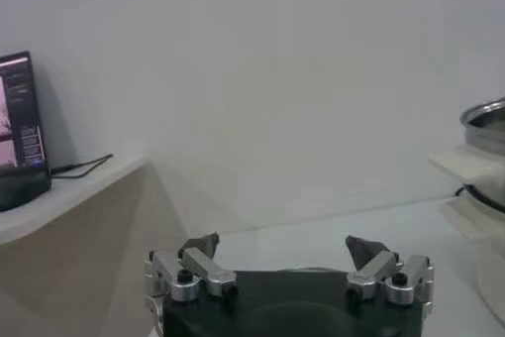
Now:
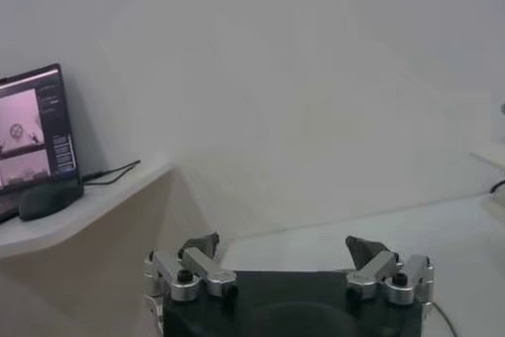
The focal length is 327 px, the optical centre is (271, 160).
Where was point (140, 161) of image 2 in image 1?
[112, 155]
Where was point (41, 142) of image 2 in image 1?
[7, 132]
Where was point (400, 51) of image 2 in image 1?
[374, 56]
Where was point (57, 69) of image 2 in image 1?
[27, 58]
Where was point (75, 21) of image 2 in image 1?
[47, 8]
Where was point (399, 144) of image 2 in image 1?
[370, 146]
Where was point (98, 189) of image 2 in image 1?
[67, 183]
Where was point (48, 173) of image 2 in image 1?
[14, 165]
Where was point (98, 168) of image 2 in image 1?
[68, 161]
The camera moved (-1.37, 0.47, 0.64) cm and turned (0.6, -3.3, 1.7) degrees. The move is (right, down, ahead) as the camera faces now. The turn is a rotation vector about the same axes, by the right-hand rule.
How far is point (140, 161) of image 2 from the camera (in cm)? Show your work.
Match in image 1: (112, 155)
Lens distortion: small
Without the rotation = (112, 155) rotated by (-0.6, 3.3, -1.7) degrees = (135, 163)
Parallax in x = 135 - 140 = -5 px, too small to triangulate
Estimated depth ≈ 71.5 cm
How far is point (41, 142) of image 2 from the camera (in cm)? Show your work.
Match in image 1: (7, 132)
Lens distortion: small
Without the rotation = (7, 132) rotated by (-0.6, 3.3, -1.7) degrees = (36, 144)
Parallax in x = 36 - 41 = -5 px, too small to triangulate
Estimated depth ≈ 68.4 cm
